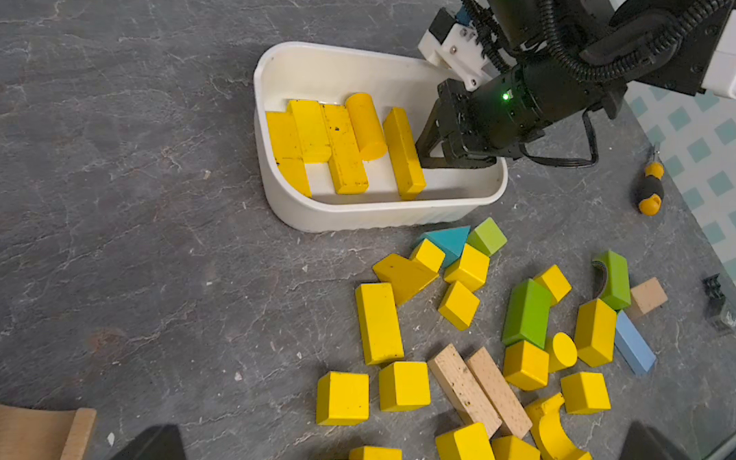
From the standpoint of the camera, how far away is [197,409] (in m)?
0.32

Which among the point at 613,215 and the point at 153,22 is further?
the point at 613,215

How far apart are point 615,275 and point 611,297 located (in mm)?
27

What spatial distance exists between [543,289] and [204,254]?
1.049 ft

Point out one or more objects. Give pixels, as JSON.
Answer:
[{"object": "white tub", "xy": [263, 108]}]

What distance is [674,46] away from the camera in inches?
10.41

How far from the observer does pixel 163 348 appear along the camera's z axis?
331mm

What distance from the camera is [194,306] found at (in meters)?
0.35

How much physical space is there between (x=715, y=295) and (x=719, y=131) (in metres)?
0.25

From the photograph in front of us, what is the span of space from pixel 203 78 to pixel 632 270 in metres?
0.55

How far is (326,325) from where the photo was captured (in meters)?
0.38

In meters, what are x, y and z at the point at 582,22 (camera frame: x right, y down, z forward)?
(0.152, -0.137, 0.305)

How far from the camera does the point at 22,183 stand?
338 millimetres

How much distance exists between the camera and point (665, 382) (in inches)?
20.32

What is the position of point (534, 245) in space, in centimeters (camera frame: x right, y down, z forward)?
(19.4, 1.5, 52.3)

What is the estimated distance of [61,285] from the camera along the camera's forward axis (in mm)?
323

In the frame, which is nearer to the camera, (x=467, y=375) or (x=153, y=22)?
(x=467, y=375)

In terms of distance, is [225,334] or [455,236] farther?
[455,236]
